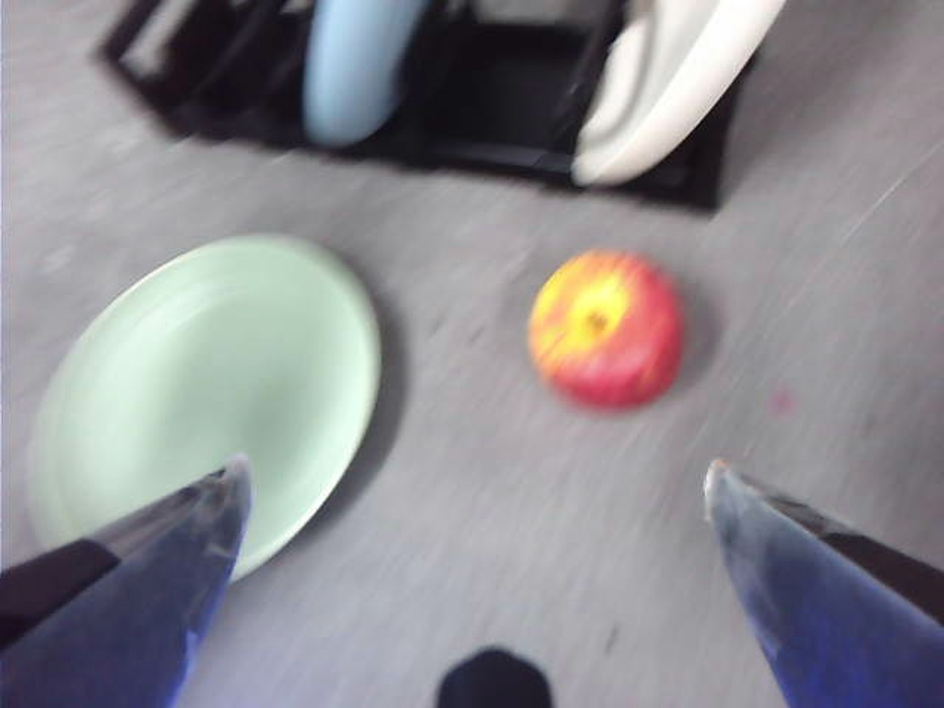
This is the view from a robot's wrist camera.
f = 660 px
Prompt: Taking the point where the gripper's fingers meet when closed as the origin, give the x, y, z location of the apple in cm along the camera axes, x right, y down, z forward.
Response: (5.3, -3.6, 15.5)

